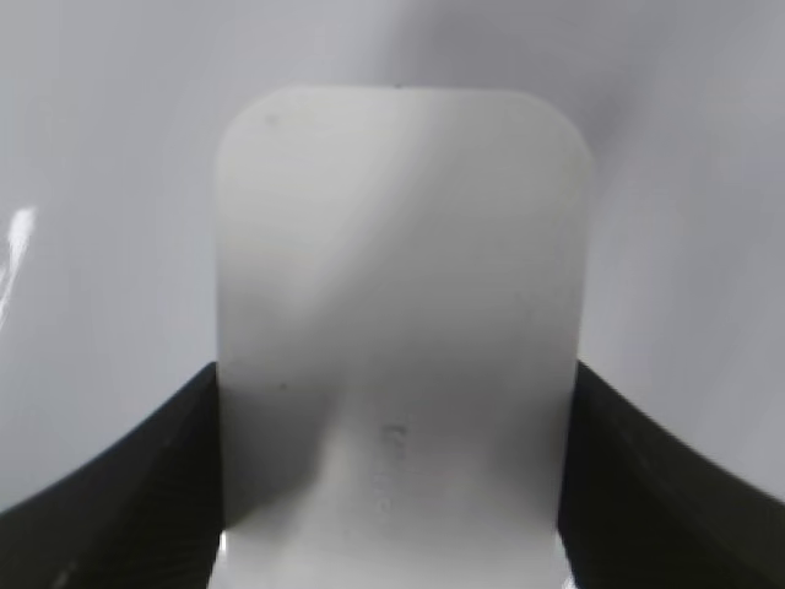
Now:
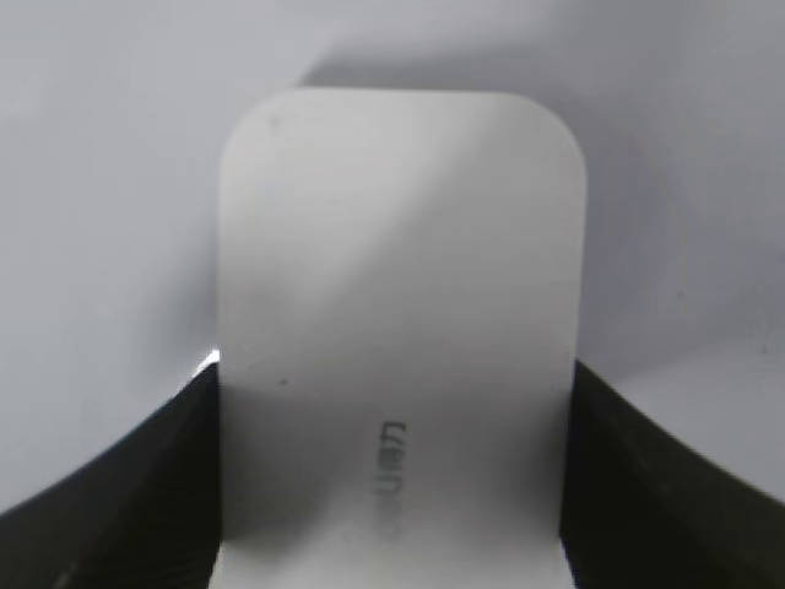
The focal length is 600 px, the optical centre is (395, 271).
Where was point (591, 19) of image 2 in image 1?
out of view
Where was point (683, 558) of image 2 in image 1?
on the gripper
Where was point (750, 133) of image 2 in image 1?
out of view
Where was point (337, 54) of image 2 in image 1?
out of view
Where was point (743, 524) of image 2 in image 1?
on the gripper
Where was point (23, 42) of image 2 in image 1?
out of view
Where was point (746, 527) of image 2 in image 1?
on the gripper
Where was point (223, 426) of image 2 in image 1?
on the gripper
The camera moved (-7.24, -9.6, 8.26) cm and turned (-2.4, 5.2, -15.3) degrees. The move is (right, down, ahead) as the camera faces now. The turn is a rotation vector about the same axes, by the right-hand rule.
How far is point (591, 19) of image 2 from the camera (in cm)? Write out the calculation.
Same point in image 1: out of view, so can't triangulate
Depth ≈ 12.5 cm
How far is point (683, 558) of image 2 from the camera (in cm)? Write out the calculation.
Same point in image 1: it moves with the camera, so can't triangulate
Depth ≈ 6.8 cm
